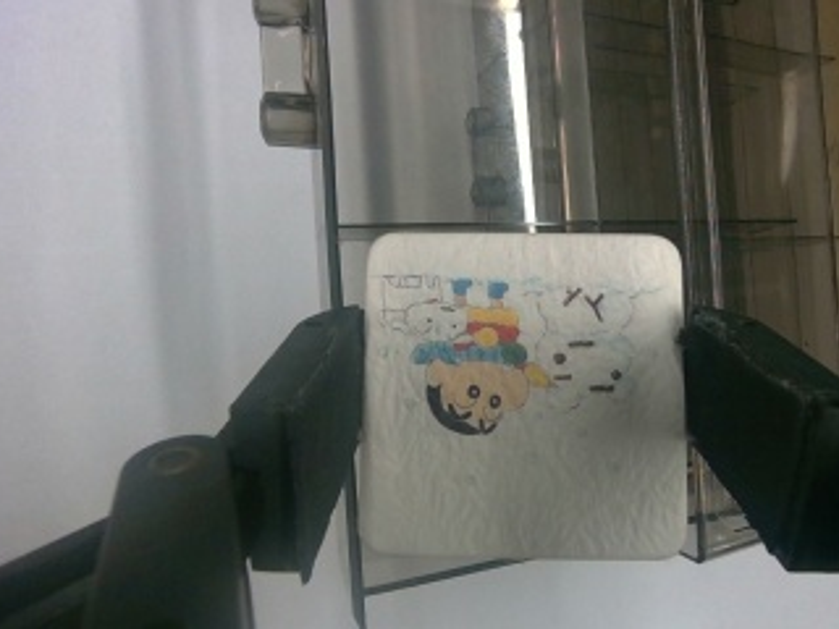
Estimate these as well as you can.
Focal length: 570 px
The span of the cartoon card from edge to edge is 48 mm.
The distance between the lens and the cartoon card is 86 mm.
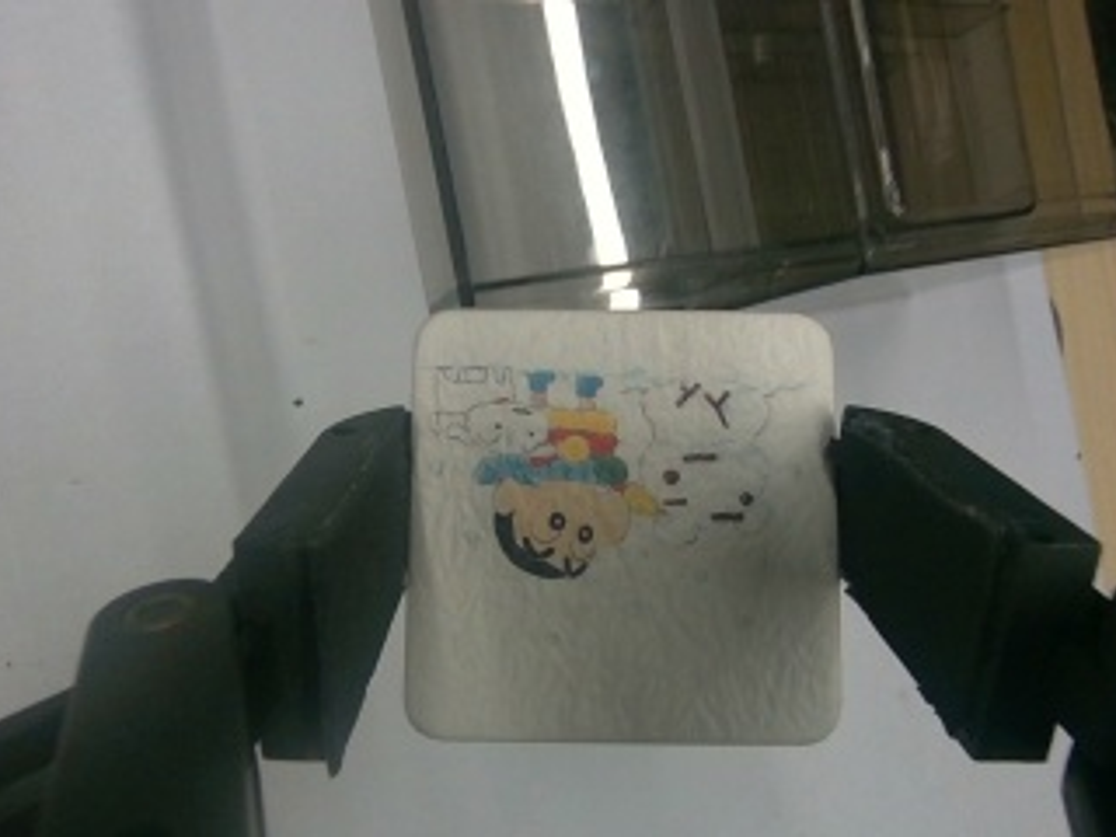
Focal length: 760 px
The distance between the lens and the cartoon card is 86 mm.
